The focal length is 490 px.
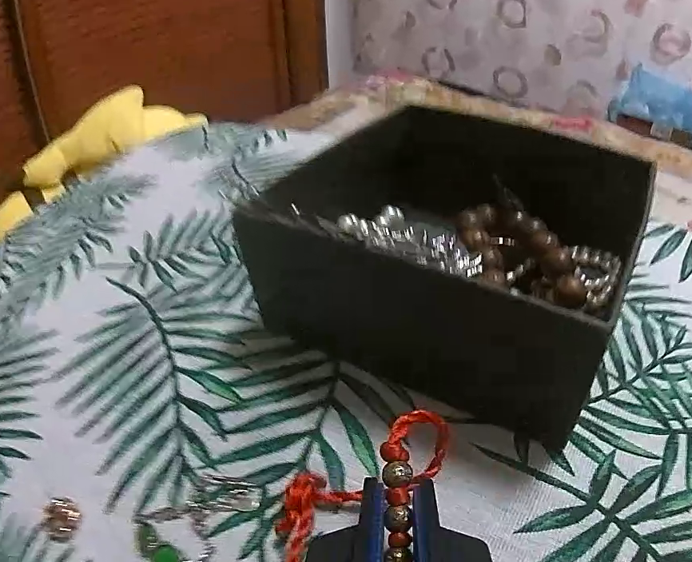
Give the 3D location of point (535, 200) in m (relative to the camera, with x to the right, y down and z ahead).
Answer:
(0.090, -0.042, 0.225)

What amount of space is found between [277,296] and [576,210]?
143mm

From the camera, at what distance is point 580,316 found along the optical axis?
111 mm

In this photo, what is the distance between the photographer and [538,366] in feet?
0.41

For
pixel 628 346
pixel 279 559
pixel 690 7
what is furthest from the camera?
pixel 690 7

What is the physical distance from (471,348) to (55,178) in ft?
2.21

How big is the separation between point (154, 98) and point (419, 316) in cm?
106.9

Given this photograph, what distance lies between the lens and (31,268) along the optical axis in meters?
0.28

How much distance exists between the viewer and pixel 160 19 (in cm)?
93.8

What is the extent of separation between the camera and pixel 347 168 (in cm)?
21.8

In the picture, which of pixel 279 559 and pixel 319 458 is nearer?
pixel 279 559

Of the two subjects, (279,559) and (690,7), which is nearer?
(279,559)

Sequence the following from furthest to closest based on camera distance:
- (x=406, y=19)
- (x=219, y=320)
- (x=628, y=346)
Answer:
(x=406, y=19)
(x=219, y=320)
(x=628, y=346)

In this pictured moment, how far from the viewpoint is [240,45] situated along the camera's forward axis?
3.822 ft

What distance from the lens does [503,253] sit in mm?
202

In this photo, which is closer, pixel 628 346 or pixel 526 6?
pixel 628 346

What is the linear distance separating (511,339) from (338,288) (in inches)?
2.28

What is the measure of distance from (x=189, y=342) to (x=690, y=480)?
0.660ft

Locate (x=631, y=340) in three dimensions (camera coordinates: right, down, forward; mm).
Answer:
(117, 21, 178)

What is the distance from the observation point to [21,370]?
0.662 ft

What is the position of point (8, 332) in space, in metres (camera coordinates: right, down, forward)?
(-0.189, 0.018, 0.228)

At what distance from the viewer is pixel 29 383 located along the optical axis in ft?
0.64

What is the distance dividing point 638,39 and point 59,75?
1.87 m
